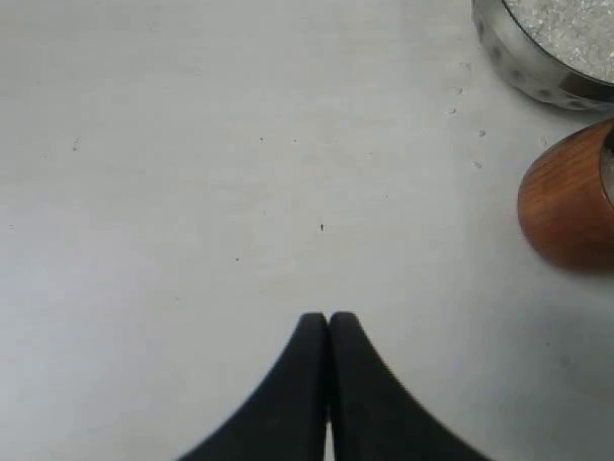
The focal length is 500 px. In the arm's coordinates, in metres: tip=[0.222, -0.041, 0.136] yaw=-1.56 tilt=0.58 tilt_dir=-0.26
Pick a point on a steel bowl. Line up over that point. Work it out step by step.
Steel bowl: pixel (520, 59)
Spot straight below the gripper: (277, 334)
Gap right in the picture ≈ 0.119 m
Gap up in the picture ≈ 0.140 m
Picture right, in the arm's axes = (cos(yaw), sin(yaw)) = (cos(-1.56), sin(-1.56)) = (0.011, -1.000)
Picture up, in the arm's axes = (-sin(yaw), cos(yaw)) = (1.000, 0.011)
Move = gap right × picture right + gap up × picture up = 0.119 × (0.011, -1.000) + 0.140 × (1.000, 0.011) = (0.141, -0.117) m
Goal = tip + move = (0.222, -0.041) + (0.141, -0.117) = (0.363, -0.158) m
Distance to move = √(0.141² + (-0.117)²) = 0.183 m
Lined up already (within 0.02 m)? 0.183 ≥ 0.02, so no
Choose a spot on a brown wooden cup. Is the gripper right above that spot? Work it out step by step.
Brown wooden cup: pixel (569, 220)
Spot straight below the gripper: (277, 334)
Gap right in the picture ≈ 0.130 m
Gap up in the picture ≈ 0.054 m
Picture right, in the arm's axes = (cos(yaw), sin(yaw)) = (cos(-1.56), sin(-1.56)) = (0.011, -1.000)
Picture up, in the arm's axes = (-sin(yaw), cos(yaw)) = (1.000, 0.011)
Move = gap right × picture right + gap up × picture up = 0.130 × (0.011, -1.000) + 0.054 × (1.000, 0.011) = (0.055, -0.129) m
Goal = tip + move = (0.222, -0.041) + (0.055, -0.129) = (0.277, -0.170) m
Distance to move = √(0.055² + (-0.129)²) = 0.140 m
Lined up (within 0.02 m)? 0.140 ≥ 0.02, so no
